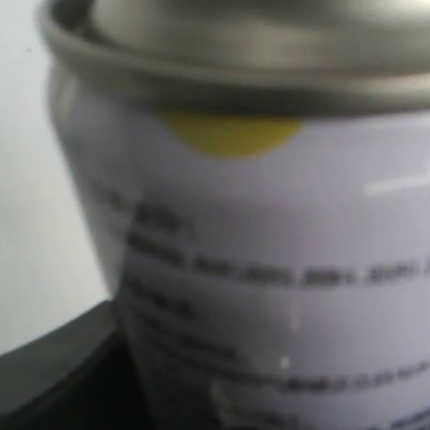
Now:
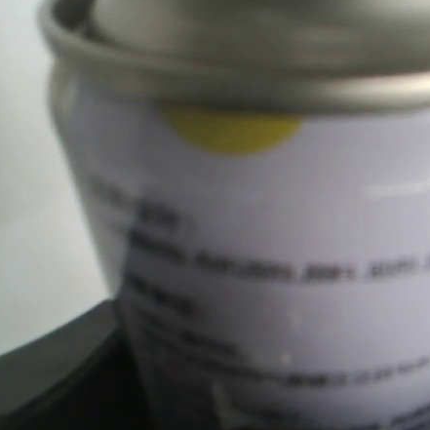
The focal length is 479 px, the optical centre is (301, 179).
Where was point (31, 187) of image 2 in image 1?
[51, 256]
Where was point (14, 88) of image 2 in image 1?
[28, 178]
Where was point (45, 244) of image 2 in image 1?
[67, 302]
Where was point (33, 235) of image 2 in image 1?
[57, 296]
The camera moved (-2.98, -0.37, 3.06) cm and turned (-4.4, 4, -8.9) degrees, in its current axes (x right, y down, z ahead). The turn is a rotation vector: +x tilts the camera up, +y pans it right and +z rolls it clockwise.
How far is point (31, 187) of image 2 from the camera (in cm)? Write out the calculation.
Same point in image 1: (51, 256)
Lens distortion: small
Without the rotation = (51, 256) rotated by (4.4, -4, 8.9) degrees = (2, 178)
Disparity in x = 2 - 31 = -29 px
Pixels from centre = 2 - 301 = -299 px
Depth = (focal length · move right - pixels from centre · move ahead) / disparity = (479 · (-2.98) - (-299) · 3.06) / (-29) = (-1427.42 - (-914.94)) / (-29) = -512.48 / (-29) = 17.7 cm
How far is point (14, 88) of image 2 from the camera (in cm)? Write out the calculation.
Same point in image 1: (28, 178)
Lens distortion: small
Without the rotation = (28, 178) rotated by (4.4, -4, 8.9) degrees = (-14, 93)
Disparity in x = -14 - 14 = -28 px
Pixels from centre = -14 - 301 = -315 px
Depth = (focal length · move right - pixels from centre · move ahead) / disparity = (479 · (-2.98) - (-315) · 3.06) / (-28) = (-1427.42 - (-963.9)) / (-28) = -463.52 / (-28) = 16.6 cm
